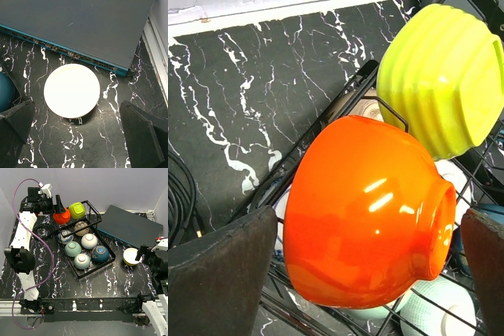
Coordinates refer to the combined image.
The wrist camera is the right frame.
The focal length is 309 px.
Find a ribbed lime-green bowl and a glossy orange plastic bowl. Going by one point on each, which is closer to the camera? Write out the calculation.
Ribbed lime-green bowl: at (440, 78), depth ~ 17.7 cm
Glossy orange plastic bowl: at (361, 206), depth ~ 13.2 cm
Compare the depths: 13.2 < 17.7
Closer to the camera: glossy orange plastic bowl
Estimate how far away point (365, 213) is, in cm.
13.2
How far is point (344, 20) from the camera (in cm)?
46.1
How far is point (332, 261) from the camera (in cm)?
13.4
